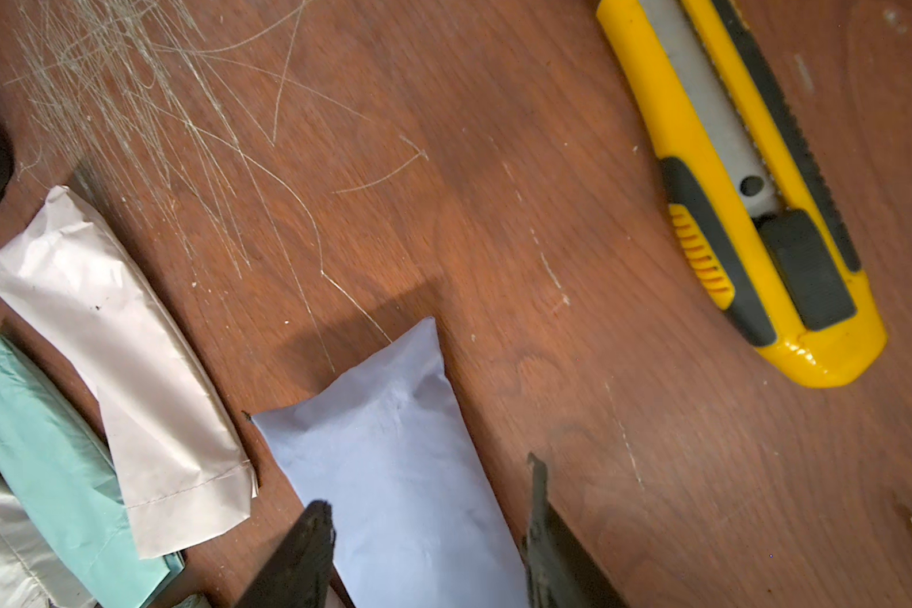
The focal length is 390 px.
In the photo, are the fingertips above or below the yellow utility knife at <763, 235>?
below

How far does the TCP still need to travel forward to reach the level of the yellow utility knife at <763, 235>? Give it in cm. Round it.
approximately 5 cm

